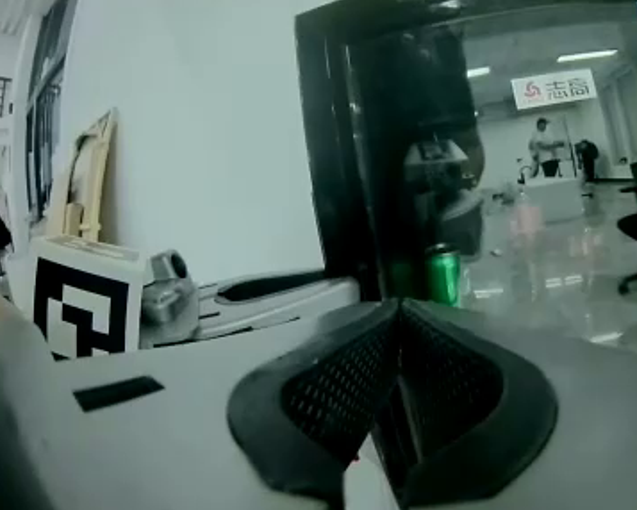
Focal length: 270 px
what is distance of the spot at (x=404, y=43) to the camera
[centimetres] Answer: 14.5 cm
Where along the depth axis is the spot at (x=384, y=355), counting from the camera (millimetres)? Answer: 104 mm
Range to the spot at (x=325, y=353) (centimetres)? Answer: 8.4 cm
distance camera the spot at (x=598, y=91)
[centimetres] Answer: 9.0 cm
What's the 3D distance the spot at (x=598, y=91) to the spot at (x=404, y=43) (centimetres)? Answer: 14.7 cm
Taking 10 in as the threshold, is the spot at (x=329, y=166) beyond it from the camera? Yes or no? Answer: no
